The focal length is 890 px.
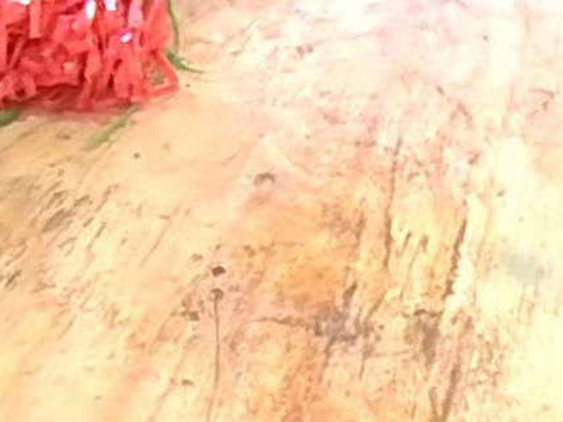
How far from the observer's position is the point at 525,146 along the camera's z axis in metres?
0.45

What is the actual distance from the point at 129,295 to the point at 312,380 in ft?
0.26

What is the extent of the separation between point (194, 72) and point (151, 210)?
10.2cm

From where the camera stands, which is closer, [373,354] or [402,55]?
[373,354]

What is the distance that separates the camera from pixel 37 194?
1.278 feet

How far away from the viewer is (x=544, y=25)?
0.53 m

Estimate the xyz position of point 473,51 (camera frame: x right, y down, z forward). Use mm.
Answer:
(108, -90, 506)

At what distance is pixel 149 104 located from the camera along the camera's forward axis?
43.8 centimetres

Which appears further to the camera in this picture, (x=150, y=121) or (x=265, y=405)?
(x=150, y=121)

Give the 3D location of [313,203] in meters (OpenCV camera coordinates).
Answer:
(0.014, -0.003, 0.404)

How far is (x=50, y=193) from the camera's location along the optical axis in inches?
15.36

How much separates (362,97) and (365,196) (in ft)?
0.24

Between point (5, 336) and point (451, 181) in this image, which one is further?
point (451, 181)

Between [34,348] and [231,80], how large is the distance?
0.19m

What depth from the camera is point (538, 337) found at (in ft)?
1.20

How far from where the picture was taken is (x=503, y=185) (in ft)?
1.41

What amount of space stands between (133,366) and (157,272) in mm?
46

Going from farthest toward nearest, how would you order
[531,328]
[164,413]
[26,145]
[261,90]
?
[261,90] → [26,145] → [531,328] → [164,413]

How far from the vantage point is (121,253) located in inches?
14.62

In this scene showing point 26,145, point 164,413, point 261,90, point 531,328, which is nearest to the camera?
point 164,413

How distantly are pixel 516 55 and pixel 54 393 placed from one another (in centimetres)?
32.4

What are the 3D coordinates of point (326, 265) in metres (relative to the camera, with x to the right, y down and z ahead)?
(0.019, 0.023, 0.381)

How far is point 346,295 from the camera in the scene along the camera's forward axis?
0.37 metres
